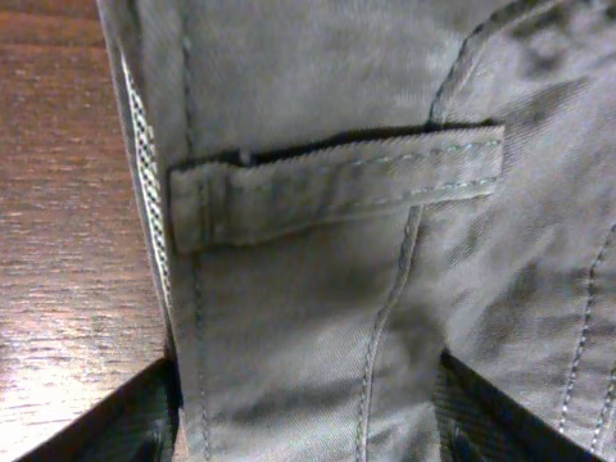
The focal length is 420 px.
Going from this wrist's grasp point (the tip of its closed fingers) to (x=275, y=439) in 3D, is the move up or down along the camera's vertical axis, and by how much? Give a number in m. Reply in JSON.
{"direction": "down", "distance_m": 0.018}

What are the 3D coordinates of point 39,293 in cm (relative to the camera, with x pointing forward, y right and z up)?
(8.9, -5.8, -1.3)

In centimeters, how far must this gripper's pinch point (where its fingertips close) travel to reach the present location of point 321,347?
0.8

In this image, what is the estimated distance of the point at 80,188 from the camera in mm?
84

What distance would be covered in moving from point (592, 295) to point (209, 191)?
0.105 meters

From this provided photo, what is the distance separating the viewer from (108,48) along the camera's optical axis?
76 mm

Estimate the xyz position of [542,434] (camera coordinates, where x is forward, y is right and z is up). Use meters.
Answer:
(0.060, 0.034, -0.030)

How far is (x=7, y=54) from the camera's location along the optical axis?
0.075 m

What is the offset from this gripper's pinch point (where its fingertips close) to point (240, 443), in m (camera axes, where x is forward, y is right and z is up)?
(0.005, -0.016, -0.018)

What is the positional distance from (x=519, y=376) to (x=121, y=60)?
12.3 cm

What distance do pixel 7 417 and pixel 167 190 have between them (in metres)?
0.071

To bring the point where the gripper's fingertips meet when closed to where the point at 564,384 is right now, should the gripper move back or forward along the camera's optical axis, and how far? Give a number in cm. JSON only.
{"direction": "forward", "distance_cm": 2.2}

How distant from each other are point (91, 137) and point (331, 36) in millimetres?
50

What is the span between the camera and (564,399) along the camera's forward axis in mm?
118

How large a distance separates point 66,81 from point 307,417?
0.090 metres

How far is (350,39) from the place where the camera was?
78mm

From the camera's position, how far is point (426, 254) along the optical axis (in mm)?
95

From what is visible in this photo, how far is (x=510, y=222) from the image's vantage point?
0.099m

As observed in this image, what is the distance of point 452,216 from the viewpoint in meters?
0.094

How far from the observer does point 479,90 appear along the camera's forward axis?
0.286 feet

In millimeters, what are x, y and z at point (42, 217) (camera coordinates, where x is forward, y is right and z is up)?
(85, -54, 3)

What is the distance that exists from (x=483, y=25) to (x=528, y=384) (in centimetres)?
9.4
